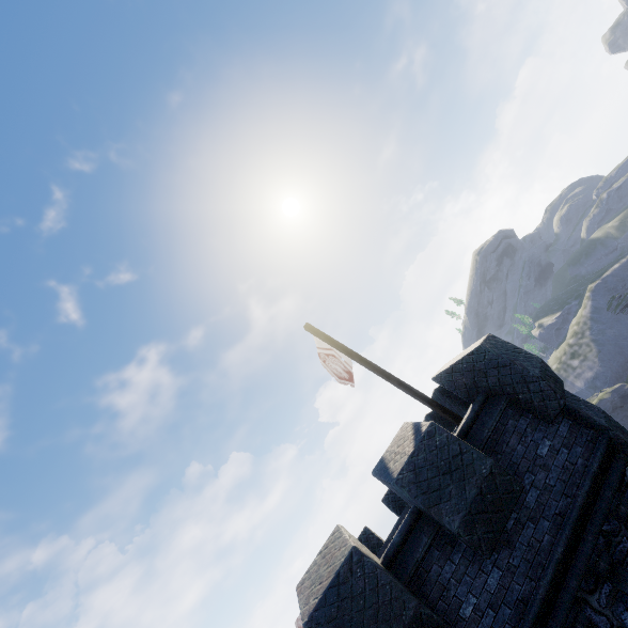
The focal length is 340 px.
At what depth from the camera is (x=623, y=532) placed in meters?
5.62

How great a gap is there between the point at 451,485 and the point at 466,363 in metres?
2.49

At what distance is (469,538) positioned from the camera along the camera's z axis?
5.27 meters

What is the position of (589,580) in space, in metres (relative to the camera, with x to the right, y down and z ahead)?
(4.58, 4.47, 5.38)

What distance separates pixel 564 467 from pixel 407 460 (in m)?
2.82

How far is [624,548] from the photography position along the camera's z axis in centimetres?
551

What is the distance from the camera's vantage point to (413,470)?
5.87 metres

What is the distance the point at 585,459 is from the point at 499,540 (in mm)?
2169

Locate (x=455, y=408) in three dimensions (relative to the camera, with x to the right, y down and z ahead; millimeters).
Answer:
(3931, 2686, 9236)

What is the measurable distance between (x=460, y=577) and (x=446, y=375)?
357 cm

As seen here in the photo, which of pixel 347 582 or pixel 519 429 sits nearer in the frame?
pixel 347 582

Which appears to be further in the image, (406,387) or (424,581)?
(406,387)

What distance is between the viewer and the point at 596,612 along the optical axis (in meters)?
5.16

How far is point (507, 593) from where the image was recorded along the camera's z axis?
514 centimetres

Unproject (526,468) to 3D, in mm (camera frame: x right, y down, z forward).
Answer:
(3870, 2856, 5998)

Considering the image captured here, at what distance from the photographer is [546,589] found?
5.03 meters

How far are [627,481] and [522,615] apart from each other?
3.16m

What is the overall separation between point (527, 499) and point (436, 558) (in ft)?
6.21

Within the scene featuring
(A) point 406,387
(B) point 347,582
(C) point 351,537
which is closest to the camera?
(B) point 347,582

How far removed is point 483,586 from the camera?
206 inches

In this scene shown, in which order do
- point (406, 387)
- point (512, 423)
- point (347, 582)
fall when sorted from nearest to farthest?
point (347, 582)
point (512, 423)
point (406, 387)

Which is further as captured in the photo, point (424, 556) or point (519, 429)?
point (519, 429)

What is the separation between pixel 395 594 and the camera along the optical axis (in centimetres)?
501
